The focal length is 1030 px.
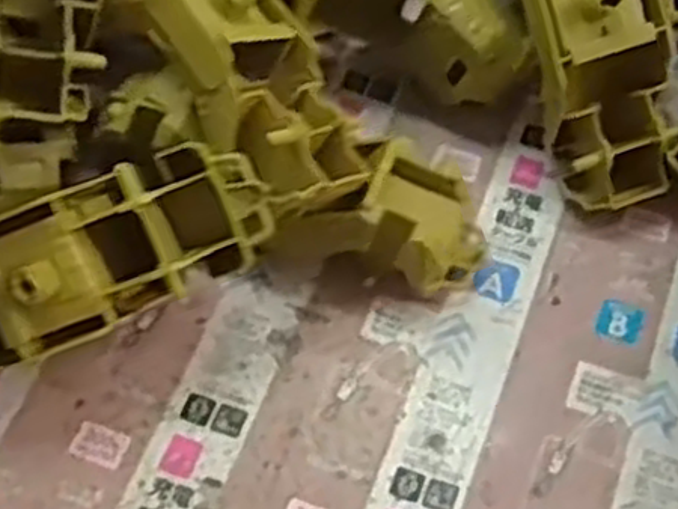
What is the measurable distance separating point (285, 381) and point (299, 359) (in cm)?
1.2

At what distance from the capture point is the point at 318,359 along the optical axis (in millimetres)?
454

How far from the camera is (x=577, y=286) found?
46.9cm

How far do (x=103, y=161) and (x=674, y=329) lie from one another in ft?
0.88

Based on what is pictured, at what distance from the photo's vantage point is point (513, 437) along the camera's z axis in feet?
1.42

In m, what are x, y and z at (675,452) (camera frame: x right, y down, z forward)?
(0.144, 0.085, 0.430)

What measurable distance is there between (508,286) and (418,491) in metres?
0.11

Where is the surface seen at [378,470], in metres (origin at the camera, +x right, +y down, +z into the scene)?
(0.017, 0.091, 0.427)

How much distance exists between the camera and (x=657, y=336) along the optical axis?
45.6cm

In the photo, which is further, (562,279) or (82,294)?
(562,279)

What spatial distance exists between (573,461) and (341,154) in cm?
16.3

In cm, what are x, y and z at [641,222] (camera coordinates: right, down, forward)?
(14.4, -1.5, 48.3)

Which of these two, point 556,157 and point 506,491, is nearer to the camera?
point 506,491

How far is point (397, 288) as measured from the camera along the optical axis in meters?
0.47

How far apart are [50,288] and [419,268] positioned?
0.15 meters

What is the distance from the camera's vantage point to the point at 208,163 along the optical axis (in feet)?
1.31

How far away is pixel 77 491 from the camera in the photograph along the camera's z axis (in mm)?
426

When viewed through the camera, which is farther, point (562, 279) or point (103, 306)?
point (562, 279)

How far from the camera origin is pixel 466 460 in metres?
0.43

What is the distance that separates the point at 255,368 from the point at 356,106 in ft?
0.48

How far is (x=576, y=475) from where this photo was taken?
1.396ft
